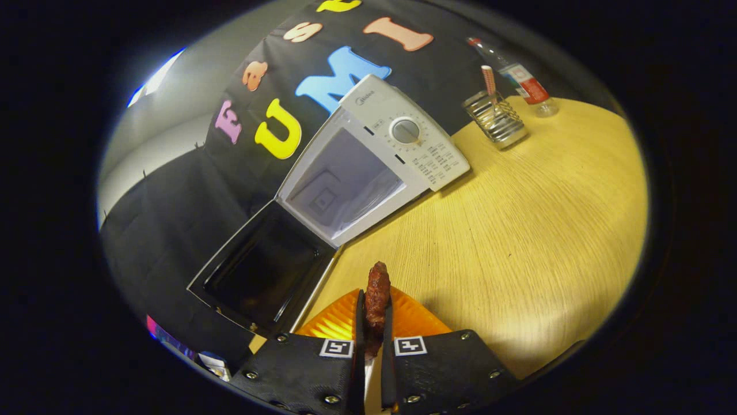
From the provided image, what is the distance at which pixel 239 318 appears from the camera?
0.23 m

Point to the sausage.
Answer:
(378,288)

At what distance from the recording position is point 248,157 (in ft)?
2.98

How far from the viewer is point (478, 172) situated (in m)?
0.25

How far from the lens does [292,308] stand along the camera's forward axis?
0.31 meters

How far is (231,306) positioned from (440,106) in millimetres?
828

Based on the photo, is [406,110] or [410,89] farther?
[410,89]

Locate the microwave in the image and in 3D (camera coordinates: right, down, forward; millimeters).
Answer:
(397, 138), at (32, -121, 239)

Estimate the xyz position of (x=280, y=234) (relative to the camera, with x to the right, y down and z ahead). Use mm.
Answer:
(-216, 53, 400)

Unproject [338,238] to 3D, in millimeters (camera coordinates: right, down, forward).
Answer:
(-81, 63, 434)

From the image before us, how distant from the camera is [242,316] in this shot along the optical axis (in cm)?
23.2

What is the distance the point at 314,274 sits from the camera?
38.9cm

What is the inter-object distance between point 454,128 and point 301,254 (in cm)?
63.5

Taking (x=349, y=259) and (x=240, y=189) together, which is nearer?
(x=349, y=259)

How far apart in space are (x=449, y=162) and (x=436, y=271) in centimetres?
17.5

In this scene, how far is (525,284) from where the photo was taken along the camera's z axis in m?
0.09

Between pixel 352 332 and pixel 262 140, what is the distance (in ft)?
3.57

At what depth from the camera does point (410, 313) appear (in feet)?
0.32

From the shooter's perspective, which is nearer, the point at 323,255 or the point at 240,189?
the point at 323,255
